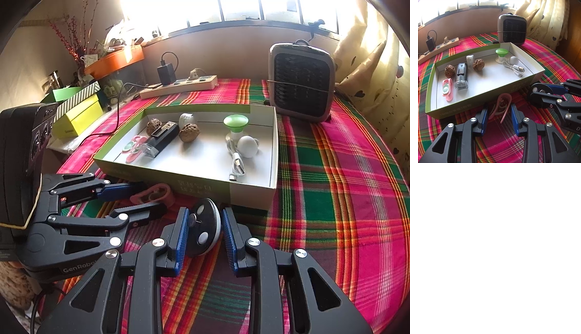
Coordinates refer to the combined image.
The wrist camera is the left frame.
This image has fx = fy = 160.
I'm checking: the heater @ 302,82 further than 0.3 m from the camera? no
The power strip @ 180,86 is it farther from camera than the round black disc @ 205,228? yes
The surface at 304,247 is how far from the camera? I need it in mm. approximately 104 mm
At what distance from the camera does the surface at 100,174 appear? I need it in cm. approximately 22.1 cm
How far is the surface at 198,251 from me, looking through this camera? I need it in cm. approximately 10.3 cm
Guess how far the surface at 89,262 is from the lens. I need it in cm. approximately 6.3 cm
